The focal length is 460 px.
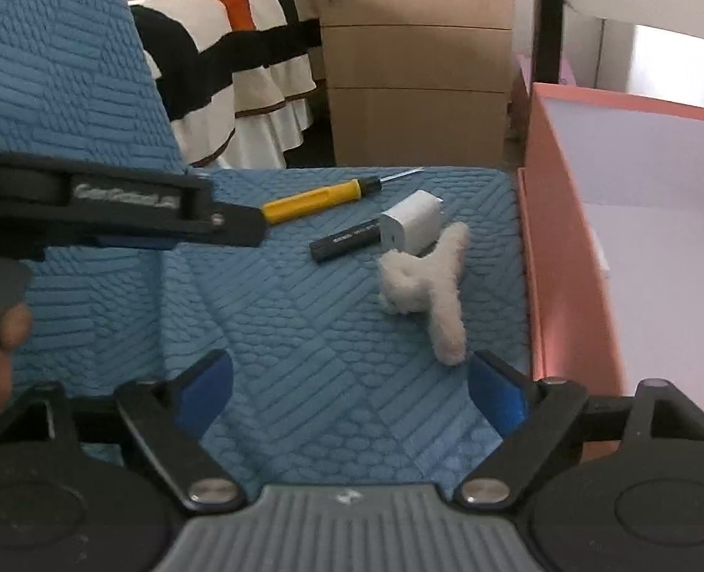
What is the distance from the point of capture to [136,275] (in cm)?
39.3

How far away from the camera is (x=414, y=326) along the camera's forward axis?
322 millimetres

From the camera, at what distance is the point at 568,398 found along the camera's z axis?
0.09m

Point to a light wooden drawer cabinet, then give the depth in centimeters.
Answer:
[415, 49], 86.2 centimeters

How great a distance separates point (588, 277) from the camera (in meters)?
0.19

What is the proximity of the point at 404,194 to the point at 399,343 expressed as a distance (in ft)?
0.57

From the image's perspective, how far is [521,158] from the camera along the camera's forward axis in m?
1.17

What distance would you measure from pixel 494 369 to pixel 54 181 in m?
0.13

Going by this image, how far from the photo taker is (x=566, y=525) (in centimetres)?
4.9

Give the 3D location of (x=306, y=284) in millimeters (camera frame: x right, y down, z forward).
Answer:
(-36, -1, 364)

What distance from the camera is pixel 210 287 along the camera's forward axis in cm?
37.5

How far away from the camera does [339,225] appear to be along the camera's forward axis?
1.352ft

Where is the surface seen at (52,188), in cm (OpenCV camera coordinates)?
(-8.6, -2.6, 11.0)

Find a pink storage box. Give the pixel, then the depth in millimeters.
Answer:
[562, 236], 243 millimeters

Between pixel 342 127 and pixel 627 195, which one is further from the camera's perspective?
pixel 342 127

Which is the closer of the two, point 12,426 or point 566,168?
point 12,426

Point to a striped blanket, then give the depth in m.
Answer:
(231, 30), 0.653 m

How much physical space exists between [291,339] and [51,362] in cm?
19.7

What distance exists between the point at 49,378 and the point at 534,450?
1.173 ft

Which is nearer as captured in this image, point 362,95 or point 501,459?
point 501,459
